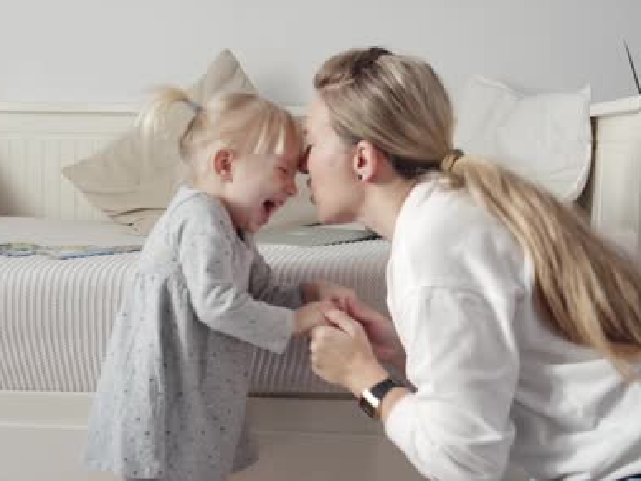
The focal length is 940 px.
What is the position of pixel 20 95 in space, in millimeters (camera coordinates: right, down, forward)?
(-792, -384, 2492)

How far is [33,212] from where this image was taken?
2.49 metres

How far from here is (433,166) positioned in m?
1.13

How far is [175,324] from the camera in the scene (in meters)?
1.28

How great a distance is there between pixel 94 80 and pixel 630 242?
147 cm

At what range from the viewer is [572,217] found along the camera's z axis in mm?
1055

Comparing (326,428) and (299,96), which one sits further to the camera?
(299,96)

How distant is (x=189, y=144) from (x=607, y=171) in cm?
87

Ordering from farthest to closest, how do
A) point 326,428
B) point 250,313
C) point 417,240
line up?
point 326,428 > point 250,313 > point 417,240

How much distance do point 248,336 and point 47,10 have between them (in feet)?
5.06

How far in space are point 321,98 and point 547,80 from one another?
1.41 metres

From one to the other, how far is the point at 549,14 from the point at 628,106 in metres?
0.83

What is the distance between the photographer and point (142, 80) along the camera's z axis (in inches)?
96.9

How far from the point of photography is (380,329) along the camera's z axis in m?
1.30

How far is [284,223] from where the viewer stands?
2.06 m

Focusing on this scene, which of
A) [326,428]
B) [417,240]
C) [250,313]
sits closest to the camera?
[417,240]

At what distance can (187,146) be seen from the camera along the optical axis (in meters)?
1.34

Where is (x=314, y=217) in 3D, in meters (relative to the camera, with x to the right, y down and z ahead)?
(-0.01, -0.05, 2.10)

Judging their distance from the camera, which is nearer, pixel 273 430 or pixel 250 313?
pixel 250 313

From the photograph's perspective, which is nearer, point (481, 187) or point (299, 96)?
point (481, 187)

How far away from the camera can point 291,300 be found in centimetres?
140

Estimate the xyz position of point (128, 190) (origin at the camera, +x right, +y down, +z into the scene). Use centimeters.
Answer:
(-44, -11, 217)

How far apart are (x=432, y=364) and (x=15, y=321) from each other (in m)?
0.78
